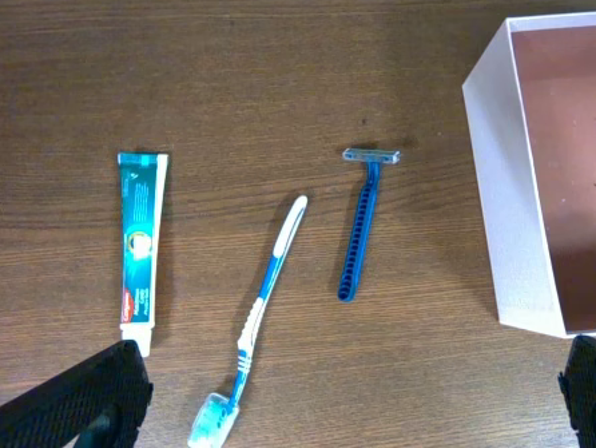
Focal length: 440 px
(1) If the toothpaste tube at pixel (x=142, y=166) is towed to the right on screen, is it being pulled toward the blue razor at pixel (x=374, y=158)?
Solution: yes
(2) If the blue razor at pixel (x=374, y=158) is tapped gently on its left side as the camera sees it, so it shifts a bit, are the toothpaste tube at pixel (x=142, y=166) and the blue razor at pixel (x=374, y=158) further apart or closer together afterwards?
Solution: further apart
